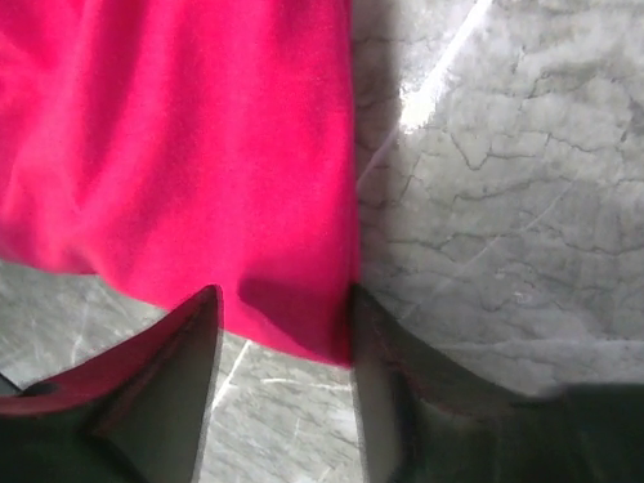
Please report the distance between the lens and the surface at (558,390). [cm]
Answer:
12.8 cm.
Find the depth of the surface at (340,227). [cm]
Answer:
12.9 cm.
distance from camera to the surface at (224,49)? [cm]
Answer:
12.1 cm.
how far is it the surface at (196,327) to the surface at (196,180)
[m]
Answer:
0.050 m.
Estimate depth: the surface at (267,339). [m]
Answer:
0.156 m.
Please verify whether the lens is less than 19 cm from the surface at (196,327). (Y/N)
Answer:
Y.
